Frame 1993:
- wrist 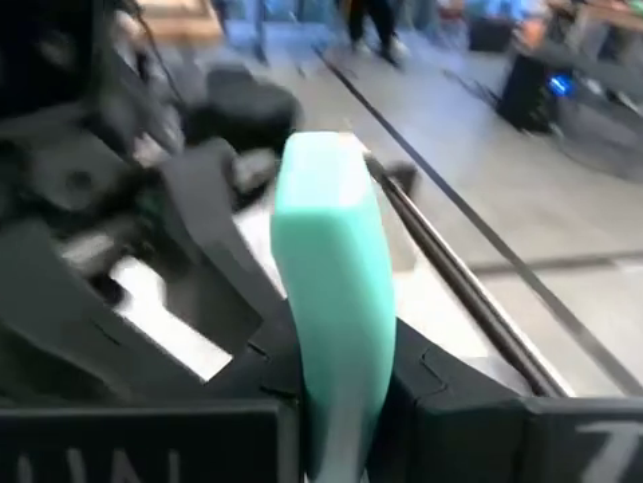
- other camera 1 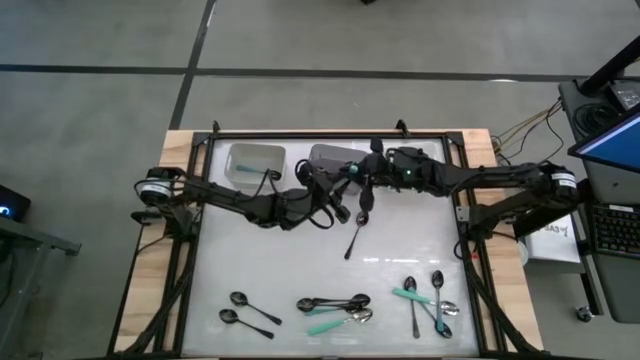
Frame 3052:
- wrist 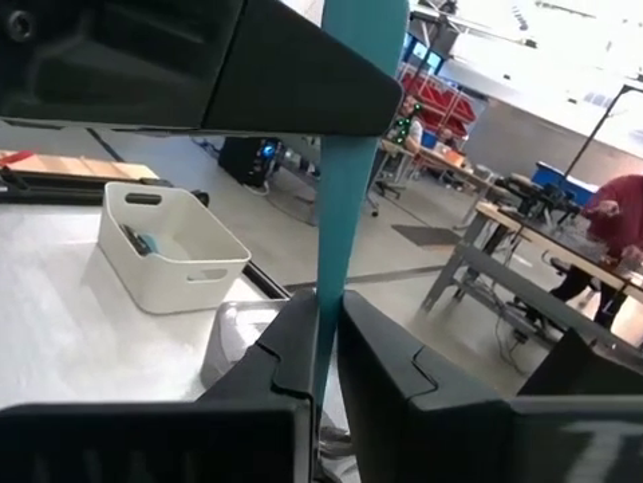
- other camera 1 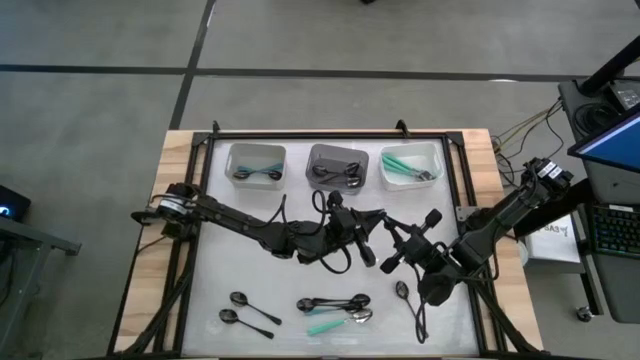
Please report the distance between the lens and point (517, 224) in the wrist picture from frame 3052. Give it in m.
2.8 metres
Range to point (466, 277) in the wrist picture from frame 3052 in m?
3.3 metres
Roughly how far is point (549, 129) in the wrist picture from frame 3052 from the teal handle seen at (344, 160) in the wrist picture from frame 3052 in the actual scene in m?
5.5 metres
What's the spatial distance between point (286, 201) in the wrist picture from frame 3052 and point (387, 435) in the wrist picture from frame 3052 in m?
3.9 metres
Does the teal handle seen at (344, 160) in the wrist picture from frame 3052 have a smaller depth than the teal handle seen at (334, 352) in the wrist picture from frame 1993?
no
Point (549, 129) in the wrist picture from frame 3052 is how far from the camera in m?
4.9 metres
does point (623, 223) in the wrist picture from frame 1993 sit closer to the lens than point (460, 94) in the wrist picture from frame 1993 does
yes
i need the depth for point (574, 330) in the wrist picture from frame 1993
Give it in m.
1.6 metres
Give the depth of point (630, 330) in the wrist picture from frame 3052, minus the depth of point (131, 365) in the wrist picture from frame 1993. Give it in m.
2.5 metres
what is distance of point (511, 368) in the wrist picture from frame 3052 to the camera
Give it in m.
2.9 metres
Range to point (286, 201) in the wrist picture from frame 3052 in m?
3.9 metres
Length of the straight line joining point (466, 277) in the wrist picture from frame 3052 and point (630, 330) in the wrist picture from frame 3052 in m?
1.0 metres
